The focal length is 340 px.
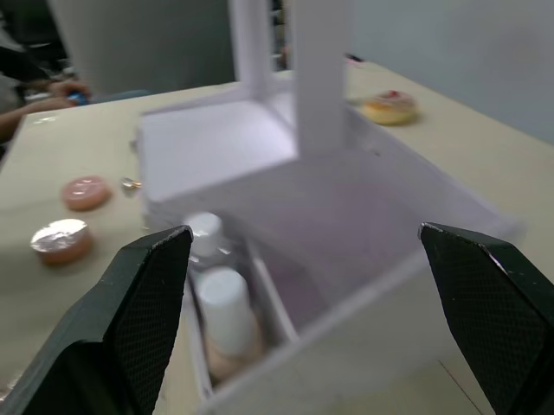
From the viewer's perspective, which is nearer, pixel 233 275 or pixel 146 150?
pixel 233 275

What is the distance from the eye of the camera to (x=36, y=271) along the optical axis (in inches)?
13.29

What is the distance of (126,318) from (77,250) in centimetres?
34.3

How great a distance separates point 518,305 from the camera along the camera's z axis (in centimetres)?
6.3

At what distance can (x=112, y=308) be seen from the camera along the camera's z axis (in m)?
0.06

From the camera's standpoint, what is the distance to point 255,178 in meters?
0.24

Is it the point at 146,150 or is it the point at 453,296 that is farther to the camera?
the point at 146,150

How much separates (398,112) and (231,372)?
50.8 centimetres

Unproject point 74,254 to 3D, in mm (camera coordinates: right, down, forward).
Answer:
(-210, 51, 349)

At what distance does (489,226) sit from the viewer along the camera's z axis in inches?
6.91

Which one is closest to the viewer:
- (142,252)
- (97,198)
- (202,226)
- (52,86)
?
(142,252)

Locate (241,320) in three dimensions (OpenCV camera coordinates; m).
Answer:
(-0.018, 0.059, 0.174)

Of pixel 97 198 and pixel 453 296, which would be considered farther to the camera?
pixel 97 198

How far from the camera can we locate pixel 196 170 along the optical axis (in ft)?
0.82

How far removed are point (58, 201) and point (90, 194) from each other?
4.6 centimetres

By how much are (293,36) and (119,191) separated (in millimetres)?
339

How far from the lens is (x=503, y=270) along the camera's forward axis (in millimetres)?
67

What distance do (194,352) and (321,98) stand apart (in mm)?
176

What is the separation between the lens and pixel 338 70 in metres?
0.21

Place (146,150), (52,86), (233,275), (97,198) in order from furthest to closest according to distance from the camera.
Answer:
1. (52,86)
2. (97,198)
3. (146,150)
4. (233,275)

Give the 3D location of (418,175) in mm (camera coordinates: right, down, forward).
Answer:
(95, -20, 231)

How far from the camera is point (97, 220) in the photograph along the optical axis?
39.8 cm

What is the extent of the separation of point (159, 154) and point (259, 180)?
93mm
